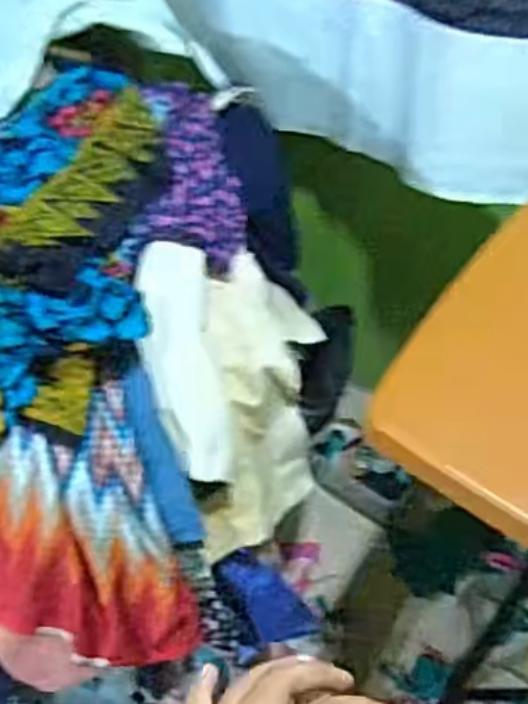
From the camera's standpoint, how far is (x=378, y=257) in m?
1.58

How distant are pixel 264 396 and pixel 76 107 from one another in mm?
411

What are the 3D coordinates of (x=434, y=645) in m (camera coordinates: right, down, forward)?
(0.292, 0.503, 1.437)

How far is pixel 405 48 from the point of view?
105.4cm

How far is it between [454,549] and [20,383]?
0.93 m

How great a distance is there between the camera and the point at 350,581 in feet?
5.10

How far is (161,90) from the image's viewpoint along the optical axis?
109.2 cm

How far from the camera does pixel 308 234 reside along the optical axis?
1522 mm

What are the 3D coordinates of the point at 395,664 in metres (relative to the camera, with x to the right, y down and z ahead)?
(0.213, 0.505, 1.356)

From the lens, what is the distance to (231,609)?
1.06 meters

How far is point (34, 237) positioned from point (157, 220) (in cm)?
14.2

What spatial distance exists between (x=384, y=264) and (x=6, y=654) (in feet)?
3.12

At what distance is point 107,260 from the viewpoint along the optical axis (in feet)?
2.97

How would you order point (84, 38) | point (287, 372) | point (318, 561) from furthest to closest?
1. point (318, 561)
2. point (84, 38)
3. point (287, 372)

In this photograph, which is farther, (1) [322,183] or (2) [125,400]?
(1) [322,183]

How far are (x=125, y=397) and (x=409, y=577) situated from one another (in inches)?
33.79

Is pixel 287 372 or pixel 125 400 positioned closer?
pixel 125 400

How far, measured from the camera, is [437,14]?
1015 mm

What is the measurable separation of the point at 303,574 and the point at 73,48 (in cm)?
97.3

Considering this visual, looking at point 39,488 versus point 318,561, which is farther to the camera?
point 318,561

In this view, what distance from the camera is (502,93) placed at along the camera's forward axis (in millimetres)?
1093

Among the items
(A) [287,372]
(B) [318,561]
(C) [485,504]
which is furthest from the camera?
(B) [318,561]

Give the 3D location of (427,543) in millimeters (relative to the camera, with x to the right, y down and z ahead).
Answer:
(297, 349, 1536)
